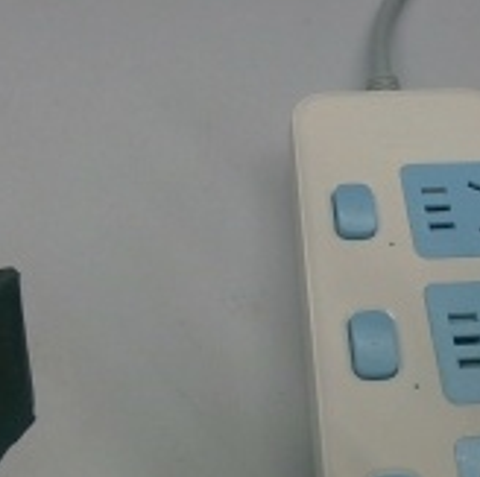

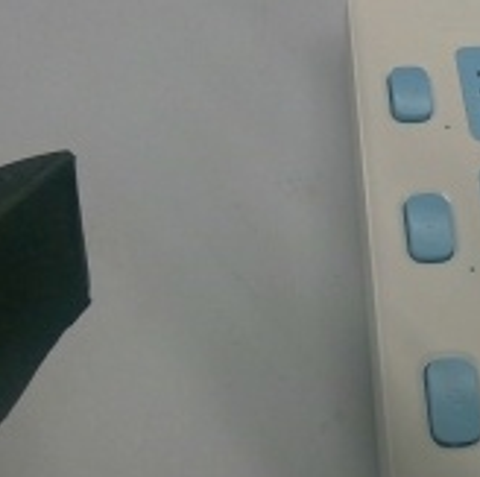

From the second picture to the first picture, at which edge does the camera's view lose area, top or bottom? Bottom.
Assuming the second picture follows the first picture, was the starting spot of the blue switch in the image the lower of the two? Yes.
